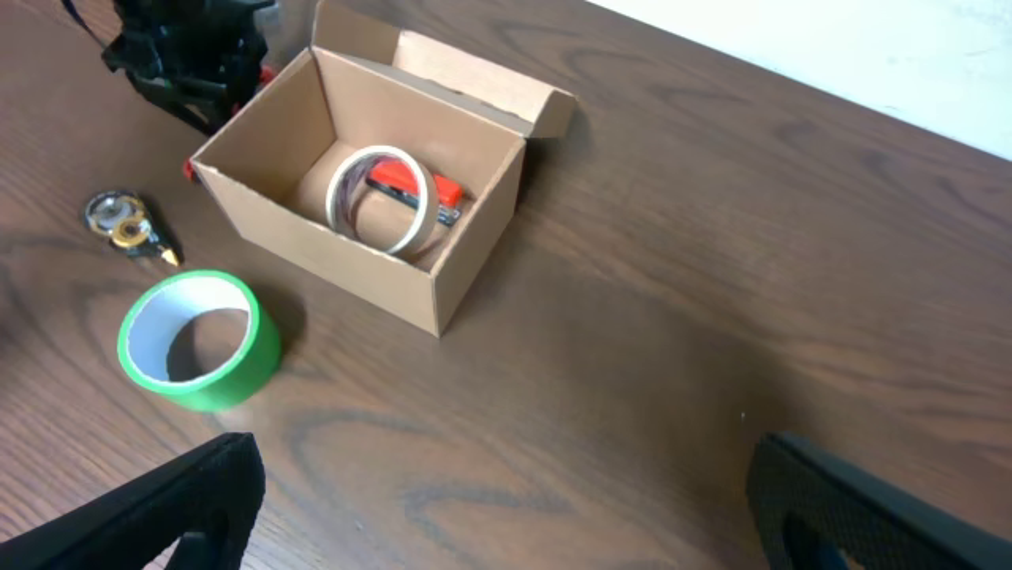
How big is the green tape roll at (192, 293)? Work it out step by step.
Physical span ≈ 9.8 cm
Opposite edges: (155, 286), (238, 401)
Span in pixels = √((238 − 155)² + (401 − 286)²) = 142 px
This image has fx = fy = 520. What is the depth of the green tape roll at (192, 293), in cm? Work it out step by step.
Depth = focal length × physical span ÷ span in pixels = 520 × 9.8 ÷ 142 = 35.9 cm
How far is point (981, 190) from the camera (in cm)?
51.3
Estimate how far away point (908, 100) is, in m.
0.540
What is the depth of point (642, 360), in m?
0.404
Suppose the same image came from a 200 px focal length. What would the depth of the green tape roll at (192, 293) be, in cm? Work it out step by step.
Depth = focal length × physical span ÷ span in pixels = 200 × 9.8 ÷ 142 = 13.8 cm
